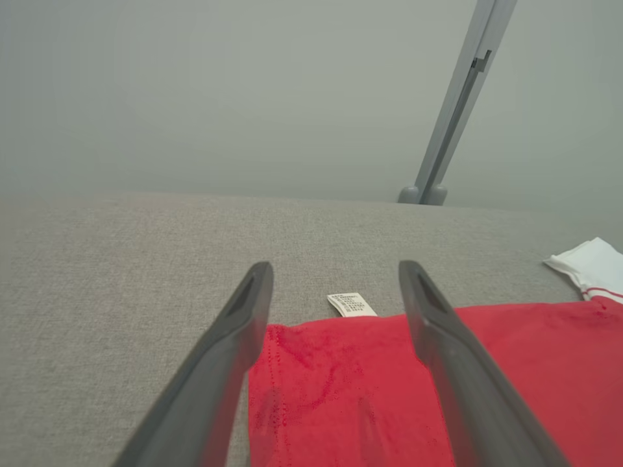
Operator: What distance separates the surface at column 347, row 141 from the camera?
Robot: 23.3 inches
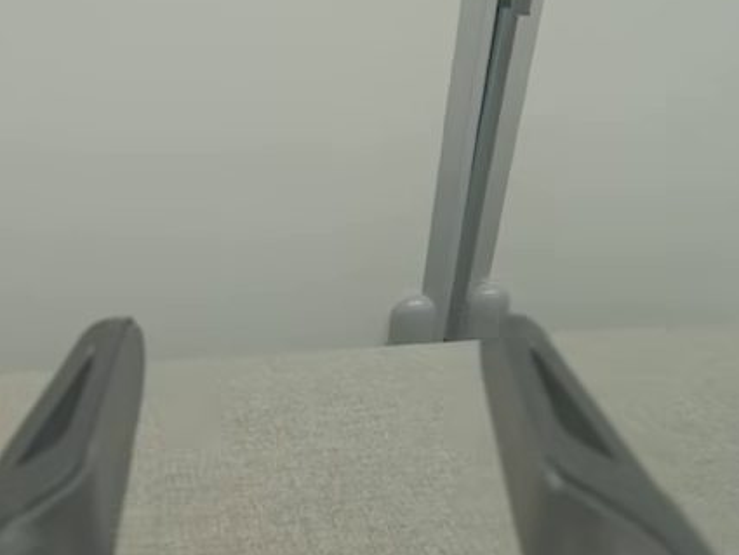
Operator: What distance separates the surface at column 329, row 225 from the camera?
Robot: 26.1 inches
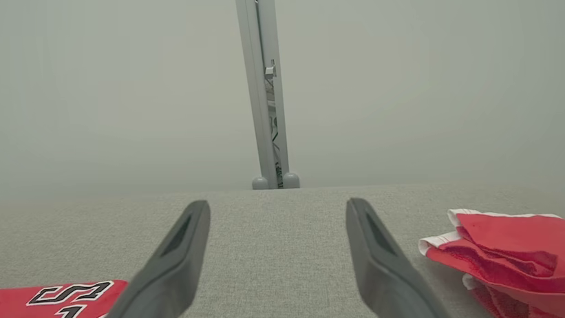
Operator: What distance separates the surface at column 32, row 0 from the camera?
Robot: 26.7 inches
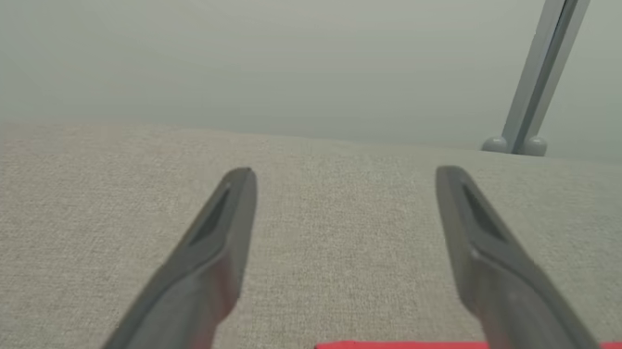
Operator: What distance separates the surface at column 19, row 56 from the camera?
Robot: 26.1 inches
